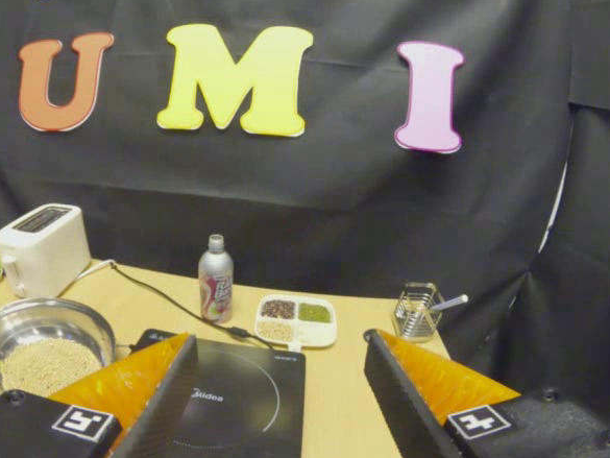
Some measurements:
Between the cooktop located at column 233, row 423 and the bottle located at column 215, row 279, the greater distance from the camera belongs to the bottle.
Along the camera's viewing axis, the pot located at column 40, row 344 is four hundred nine millimetres out.
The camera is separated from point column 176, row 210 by seven hundred ninety millimetres.
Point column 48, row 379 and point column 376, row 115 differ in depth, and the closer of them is point column 48, row 379.
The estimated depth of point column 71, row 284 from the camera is six hundred thirty-seven millimetres.
